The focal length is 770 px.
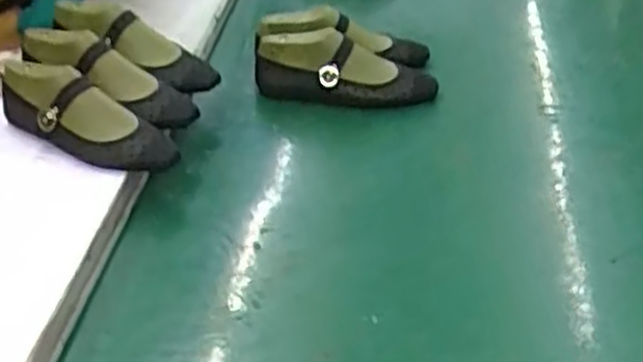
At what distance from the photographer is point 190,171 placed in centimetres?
114.1

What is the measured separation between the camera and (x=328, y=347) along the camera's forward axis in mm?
854

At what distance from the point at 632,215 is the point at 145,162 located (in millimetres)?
654

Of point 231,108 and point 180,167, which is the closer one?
point 180,167

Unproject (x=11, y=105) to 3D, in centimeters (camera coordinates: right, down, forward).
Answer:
(-46.4, -11.4, 119.1)

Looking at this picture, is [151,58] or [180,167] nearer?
[180,167]

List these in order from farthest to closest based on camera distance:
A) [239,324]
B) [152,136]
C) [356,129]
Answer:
1. [356,129]
2. [152,136]
3. [239,324]

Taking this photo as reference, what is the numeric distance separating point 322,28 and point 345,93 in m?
0.123

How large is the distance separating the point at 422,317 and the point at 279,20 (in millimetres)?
661

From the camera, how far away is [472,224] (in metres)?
1.002

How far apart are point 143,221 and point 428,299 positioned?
15.91 inches

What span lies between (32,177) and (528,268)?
696mm

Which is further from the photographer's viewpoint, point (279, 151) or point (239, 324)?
point (279, 151)

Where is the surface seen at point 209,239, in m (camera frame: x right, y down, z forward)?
(-0.150, 0.078, 1.044)

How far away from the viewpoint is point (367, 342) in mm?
856

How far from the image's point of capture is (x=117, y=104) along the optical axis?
1.112 m

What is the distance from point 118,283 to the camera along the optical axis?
95.3 centimetres

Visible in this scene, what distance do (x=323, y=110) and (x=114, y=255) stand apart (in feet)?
1.365

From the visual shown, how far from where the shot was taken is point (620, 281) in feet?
2.944

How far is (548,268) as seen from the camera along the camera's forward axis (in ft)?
3.084

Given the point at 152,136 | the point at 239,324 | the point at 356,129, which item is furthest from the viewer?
the point at 356,129

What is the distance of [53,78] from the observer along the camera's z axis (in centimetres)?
108.2

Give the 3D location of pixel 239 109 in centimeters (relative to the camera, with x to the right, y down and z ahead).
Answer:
(-13.3, -11.7, 126.7)
